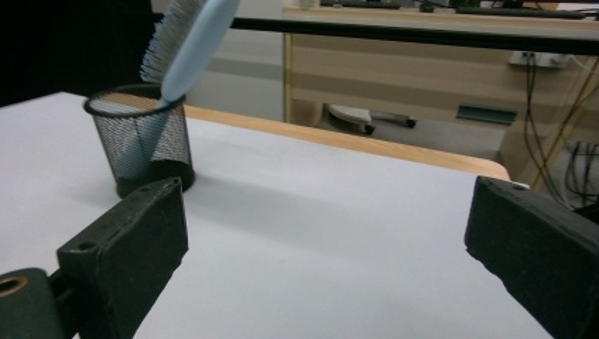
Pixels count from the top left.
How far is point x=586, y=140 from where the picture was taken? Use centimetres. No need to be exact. 116
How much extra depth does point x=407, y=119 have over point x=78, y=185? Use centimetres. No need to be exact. 176
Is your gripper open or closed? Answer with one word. Open
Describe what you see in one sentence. A light blue hairbrush stands in a black mesh holder on a white tabletop, with dark gripper fingers on either side and office furniture and cables in the background.
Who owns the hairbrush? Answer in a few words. Can't tell from the photo.
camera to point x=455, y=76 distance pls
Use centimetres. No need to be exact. 124
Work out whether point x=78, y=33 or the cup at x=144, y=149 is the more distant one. point x=78, y=33
